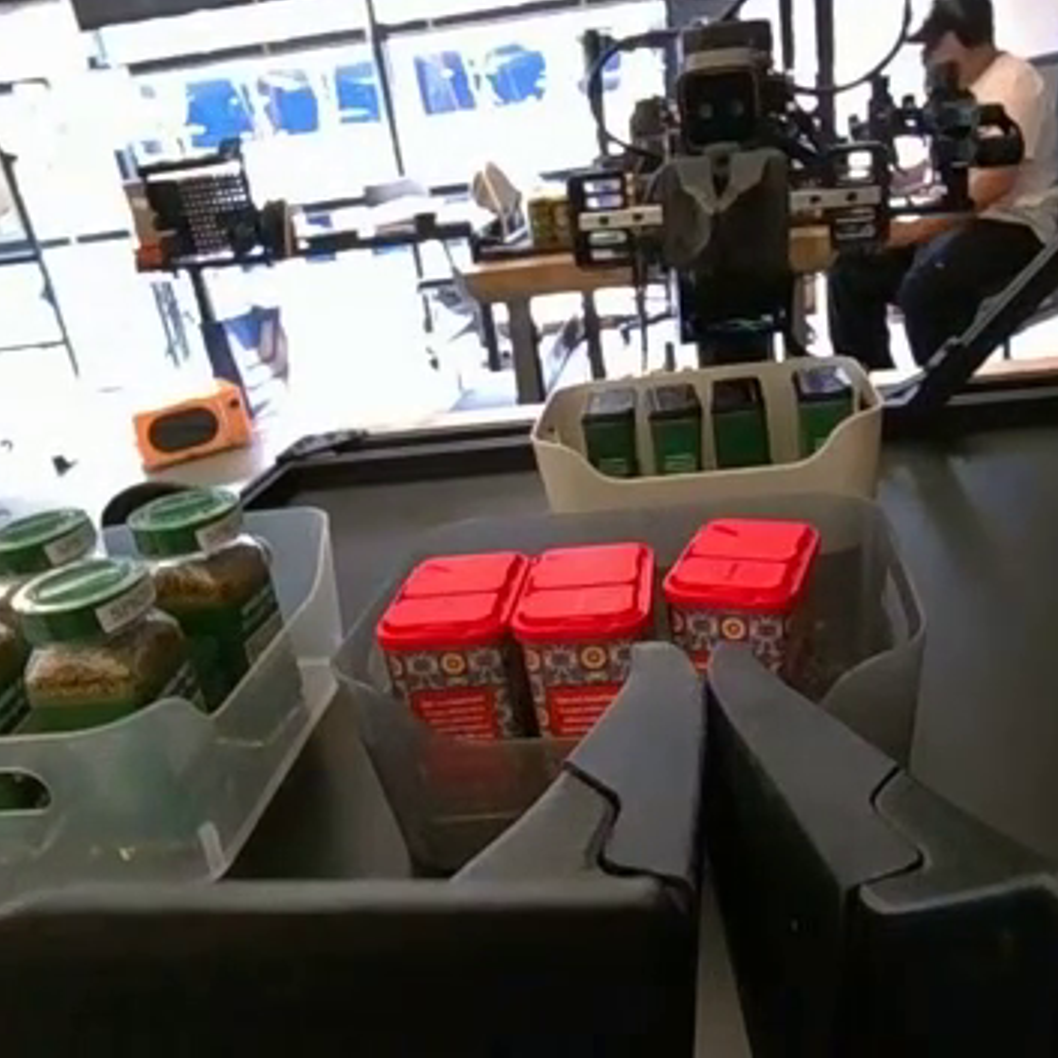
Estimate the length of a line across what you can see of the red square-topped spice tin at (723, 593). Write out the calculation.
Real span ≈ 4.7 cm
Edge pixels: (663, 589), (801, 599)
Apparent span = √((801 - 663)² + (599 - 589)²) = 138 px
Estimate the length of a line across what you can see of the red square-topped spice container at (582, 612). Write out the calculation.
Real span ≈ 4.3 cm
Edge pixels: (520, 639), (642, 639)
Apparent span = 642 - 520 = 122 px
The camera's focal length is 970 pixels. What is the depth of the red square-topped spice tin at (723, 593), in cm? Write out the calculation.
Distance = focal length × real span / apparent span = 970 × 4.7 / 138 = 33.0 cm
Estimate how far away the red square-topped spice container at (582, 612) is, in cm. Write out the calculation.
Distance = focal length × real span / apparent span = 970 × 4.3 / 122 = 34.2 cm
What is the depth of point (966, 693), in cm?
45.9
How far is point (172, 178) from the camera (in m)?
3.206
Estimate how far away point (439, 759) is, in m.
0.324
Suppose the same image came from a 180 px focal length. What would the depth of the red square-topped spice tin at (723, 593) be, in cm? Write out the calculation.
Distance = focal length × real span / apparent span = 180 × 4.7 / 138 = 6.1 cm
